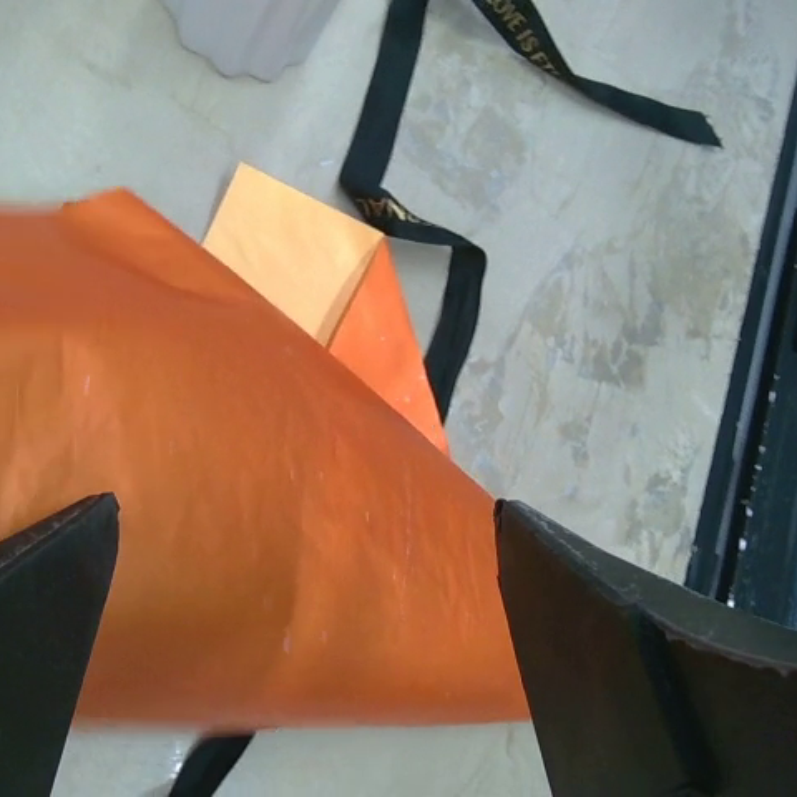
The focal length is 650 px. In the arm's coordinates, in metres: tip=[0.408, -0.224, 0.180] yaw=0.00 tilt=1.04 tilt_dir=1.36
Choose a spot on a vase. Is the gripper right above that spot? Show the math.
Vase: at (249, 37)
Going straight down, the gripper lands at: (261, 510)
Offset right in the image: about 0.017 m
Offset up in the image: about 0.243 m
Image right, in the arm's axes = (cos(yaw), sin(yaw)) = (cos(0.00), sin(0.00)) = (1.000, 0.000)
Image up, in the arm's axes = (-sin(yaw), cos(yaw)) = (0.000, 1.000)
Move = offset right * image right + offset up * image up = 0.017 * (1.000, 0.000) + 0.243 * (0.000, 1.000) = (0.017, 0.243) m
Goal = tip + move = (0.408, -0.224) + (0.017, 0.243) = (0.425, 0.019) m
Distance to move = sqrt(0.017^2 + 0.243^2) = 0.244 m
Lined up (within 0.02 m)? 0.244 >= 0.02, so no
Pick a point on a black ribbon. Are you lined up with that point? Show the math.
Black ribbon: at (452, 352)
Going straight down, the gripper lands at: (261, 510)
Offset right in the image: about 0.139 m
Offset up in the image: about 0.087 m
Image right, in the arm's axes = (cos(yaw), sin(yaw)) = (cos(0.00), sin(0.00)) = (1.000, 0.000)
Image up, in the arm's axes = (-sin(yaw), cos(yaw)) = (0.000, 1.000)
Move = offset right * image right + offset up * image up = 0.139 * (1.000, 0.000) + 0.087 * (0.000, 1.000) = (0.139, 0.087) m
Goal = tip + move = (0.408, -0.224) + (0.139, 0.087) = (0.547, -0.137) m
Distance to move = sqrt(0.139^2 + 0.087^2) = 0.164 m
Lined up (within 0.02 m)? 0.164 >= 0.02, so no
